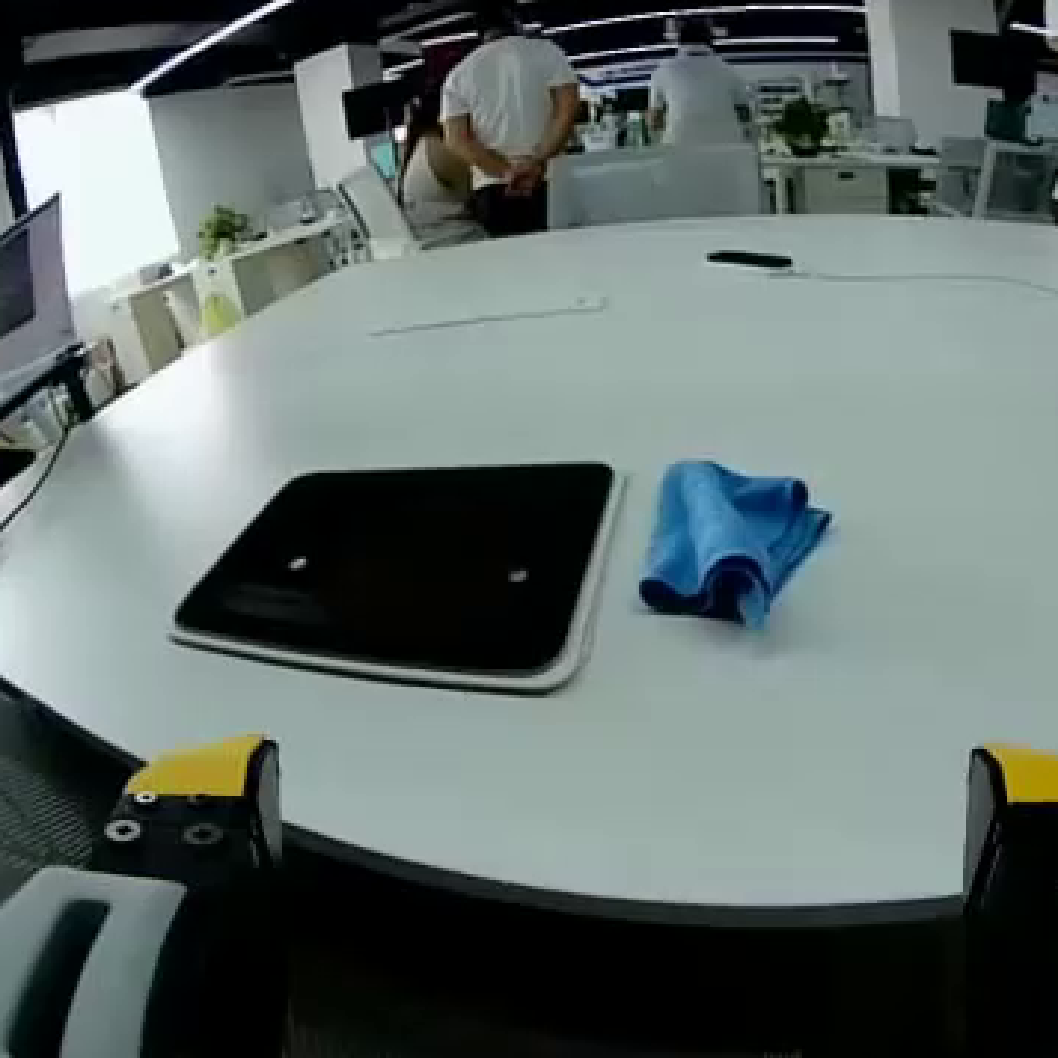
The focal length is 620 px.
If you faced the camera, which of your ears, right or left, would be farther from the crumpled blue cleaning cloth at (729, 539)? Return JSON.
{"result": "right"}
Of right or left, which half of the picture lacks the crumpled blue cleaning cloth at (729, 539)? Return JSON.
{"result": "left"}
